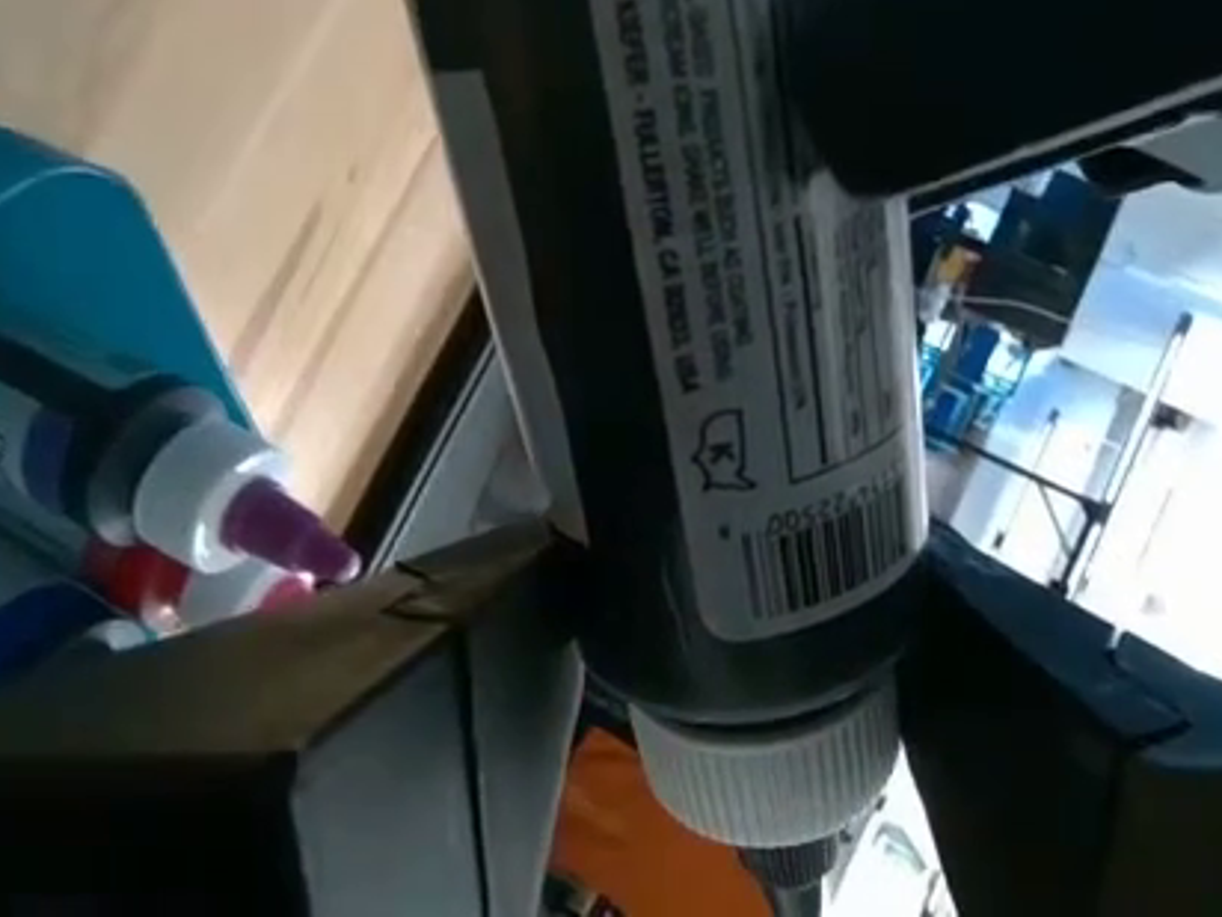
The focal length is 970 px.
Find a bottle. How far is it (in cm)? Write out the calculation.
Position in the image: (102, 437)
Opposite edges: (69, 516), (123, 359)
Size in the image = √((123 - 69)² + (516 - 359)²) = 166 px
Physical size ≈ 3.0 cm
Distance = focal length · physical size / size in the image = 970 · 3.0 / 166 = 17.5 cm
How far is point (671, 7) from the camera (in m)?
0.06
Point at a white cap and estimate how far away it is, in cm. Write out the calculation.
Position in the image: (766, 787)
Opposite edges: (651, 782), (893, 759)
Size in the image = √((893 - 651)² + (782 - 759)²) = 243 px
Physical size ≈ 2.4 cm
Distance = focal length · physical size / size in the image = 970 · 2.4 / 243 = 9.6 cm
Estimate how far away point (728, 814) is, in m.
0.09
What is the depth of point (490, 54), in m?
0.07
